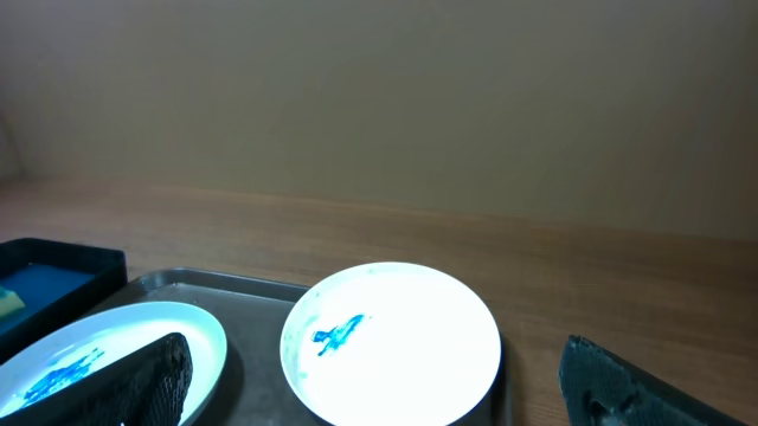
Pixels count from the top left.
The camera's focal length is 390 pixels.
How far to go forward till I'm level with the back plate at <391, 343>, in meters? 0.190 m forward.
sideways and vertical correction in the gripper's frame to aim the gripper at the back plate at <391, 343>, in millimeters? Move 13 mm right and 177 mm down.
